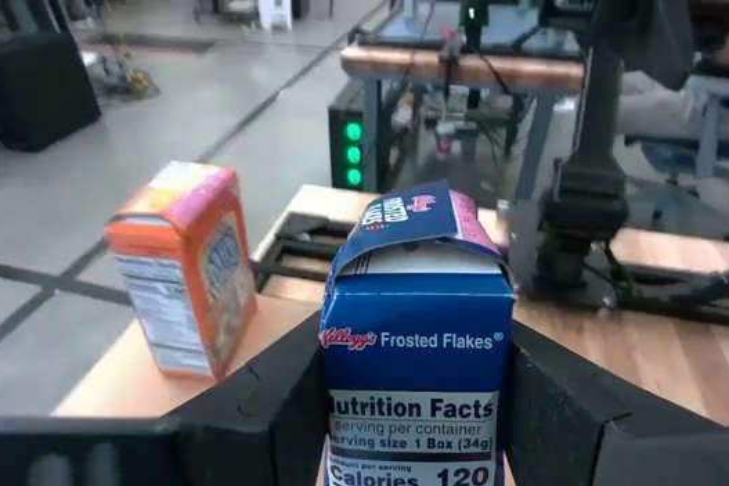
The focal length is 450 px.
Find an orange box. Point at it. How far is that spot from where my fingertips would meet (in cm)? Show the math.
Where the fingertips would meet: pixel (413, 331), depth ≈ 11.0 cm
Orange box: pixel (177, 230), depth ≈ 21.8 cm
Forward = object depth - fingertip depth = 21.8 - 11.0 = 10.8 cm
Right of the fingertips ≈ -10.5 cm
Down from the fingertips ≈ -3.0 cm
Distance = √(forward² + right² + down²) = √(10.8² + (-10.5)² + (-3.0)²) = 15.4 cm
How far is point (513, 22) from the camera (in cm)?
172.8
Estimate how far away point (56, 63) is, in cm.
274.2
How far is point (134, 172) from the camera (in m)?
2.58
